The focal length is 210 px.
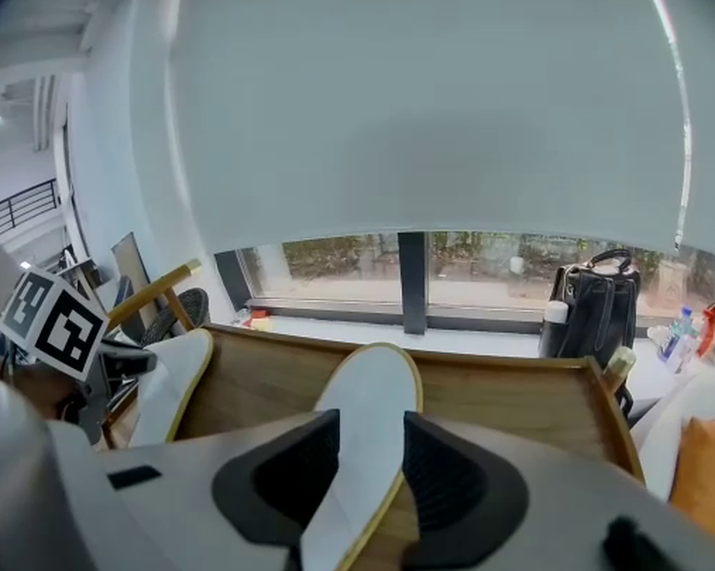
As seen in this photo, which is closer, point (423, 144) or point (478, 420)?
point (478, 420)

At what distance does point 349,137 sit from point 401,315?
59.9cm

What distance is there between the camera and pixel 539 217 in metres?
0.404

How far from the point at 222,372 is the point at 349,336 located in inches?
21.71

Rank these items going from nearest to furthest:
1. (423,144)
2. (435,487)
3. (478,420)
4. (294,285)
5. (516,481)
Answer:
1. (516,481)
2. (435,487)
3. (478,420)
4. (423,144)
5. (294,285)

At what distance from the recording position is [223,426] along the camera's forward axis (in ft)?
0.667

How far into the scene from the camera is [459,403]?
0.574 feet

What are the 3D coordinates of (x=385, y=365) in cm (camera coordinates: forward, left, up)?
(21.5, -3.0, -8.6)

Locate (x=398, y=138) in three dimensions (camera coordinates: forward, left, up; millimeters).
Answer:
(460, -93, 355)

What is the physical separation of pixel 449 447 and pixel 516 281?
37.27 inches

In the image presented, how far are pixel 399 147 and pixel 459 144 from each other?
0.138m

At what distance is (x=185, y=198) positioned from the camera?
806mm

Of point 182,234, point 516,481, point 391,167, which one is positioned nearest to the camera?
point 516,481

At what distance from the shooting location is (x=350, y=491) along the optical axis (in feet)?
0.406

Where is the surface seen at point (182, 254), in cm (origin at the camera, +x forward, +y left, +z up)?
(82.7, 79.4, 15.7)

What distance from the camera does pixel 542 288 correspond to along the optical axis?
2.331 ft

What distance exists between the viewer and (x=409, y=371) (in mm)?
201

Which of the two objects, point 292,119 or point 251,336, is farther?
point 292,119

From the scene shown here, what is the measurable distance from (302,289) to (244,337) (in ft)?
2.641

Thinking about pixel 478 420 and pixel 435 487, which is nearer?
pixel 435 487

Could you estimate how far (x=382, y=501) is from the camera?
110 mm

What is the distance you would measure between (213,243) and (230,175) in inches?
12.97

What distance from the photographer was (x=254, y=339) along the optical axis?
0.339 meters
